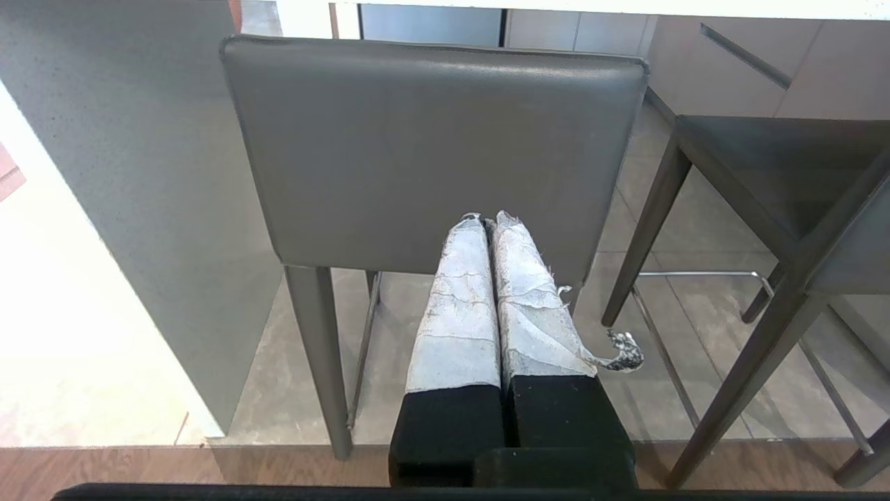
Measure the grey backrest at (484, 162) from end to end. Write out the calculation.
Real size ~ 35.2 cm
Edges: (246, 146), (617, 172)
Size in the image = sqrt((617 - 246)**2 + (172 - 146)**2) = 372 px
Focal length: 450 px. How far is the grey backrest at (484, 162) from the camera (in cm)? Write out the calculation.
Distance = focal length * real size / size in the image = 450 * 35.2 / 372 = 42.6 cm
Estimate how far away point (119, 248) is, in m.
0.60
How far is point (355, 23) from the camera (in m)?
1.92
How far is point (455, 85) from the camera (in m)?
0.37
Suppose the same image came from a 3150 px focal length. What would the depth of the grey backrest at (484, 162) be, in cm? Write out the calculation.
Distance = focal length * real size / size in the image = 3150 * 35.2 / 372 = 298.1 cm
